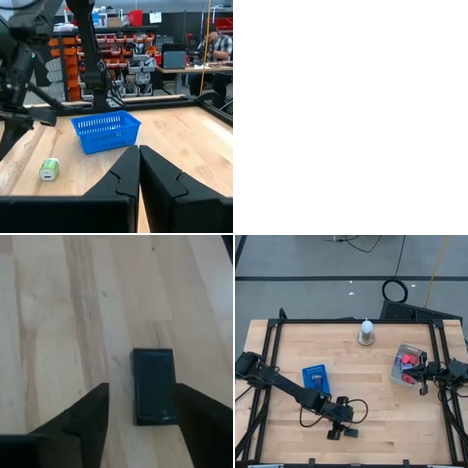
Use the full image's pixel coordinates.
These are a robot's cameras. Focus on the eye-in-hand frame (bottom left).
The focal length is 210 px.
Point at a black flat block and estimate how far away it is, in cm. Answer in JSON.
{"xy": [154, 387], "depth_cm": 16.6}
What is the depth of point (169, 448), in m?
0.171
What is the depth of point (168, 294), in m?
0.217
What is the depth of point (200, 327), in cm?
21.2
